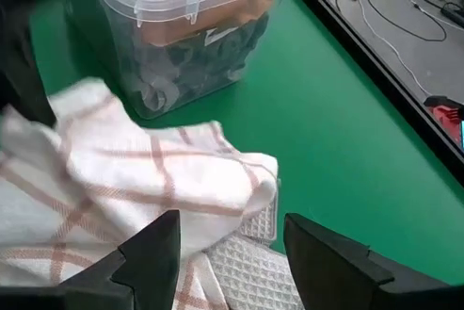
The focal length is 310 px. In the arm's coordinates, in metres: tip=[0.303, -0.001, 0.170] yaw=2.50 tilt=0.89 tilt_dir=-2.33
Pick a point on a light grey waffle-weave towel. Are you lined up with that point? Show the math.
Light grey waffle-weave towel: at (250, 268)
Spot straight below the gripper: (195, 281)
Error right in the picture ≈ 0.043 m
Error up in the picture ≈ 0.012 m
Picture right, in the arm's axes = (cos(yaw), sin(yaw)) = (cos(2.50), sin(2.50)) = (-0.801, 0.598)
Picture up, in the arm's axes = (-sin(yaw), cos(yaw)) = (-0.598, -0.801)
Move = error right × picture right + error up × picture up = 0.043 × (-0.801, 0.598) + 0.012 × (-0.598, -0.801) = (-0.042, 0.016) m
Goal = tip + move = (0.303, -0.001) + (-0.042, 0.016) = (0.261, 0.015) m
Length of the move = √((-0.042)² + 0.016²) = 0.045 m
Lined up (within 0.02 m)? 0.045 ≥ 0.02, so no
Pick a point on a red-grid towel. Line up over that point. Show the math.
Red-grid towel: at (79, 182)
Spot straight below the gripper: (195, 281)
Error right in the picture ≈ -0.075 m
Error up in the picture ≈ 0.044 m
Picture right, in the arm's axes = (cos(yaw), sin(yaw)) = (cos(2.50), sin(2.50)) = (-0.801, 0.598)
Picture up, in the arm's axes = (-sin(yaw), cos(yaw)) = (-0.598, -0.801)
Move = error right × picture right + error up × picture up = -0.075 × (-0.801, 0.598) + 0.044 × (-0.598, -0.801) = (0.034, -0.080) m
Goal = tip + move = (0.303, -0.001) + (0.034, -0.080) = (0.337, -0.081) m
Length of the move = √(0.034² + (-0.080)²) = 0.087 m
Lined up already (within 0.02 m)? 0.087 ≥ 0.02, so no
